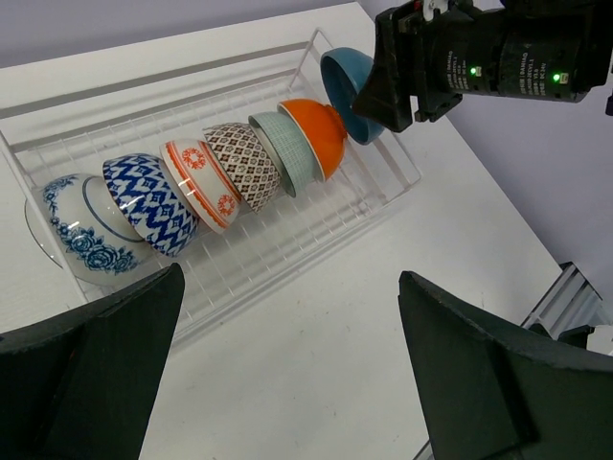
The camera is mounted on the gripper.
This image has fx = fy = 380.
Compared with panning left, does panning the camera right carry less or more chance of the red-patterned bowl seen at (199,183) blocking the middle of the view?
less

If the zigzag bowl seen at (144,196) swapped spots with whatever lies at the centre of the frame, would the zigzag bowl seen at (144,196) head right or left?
right

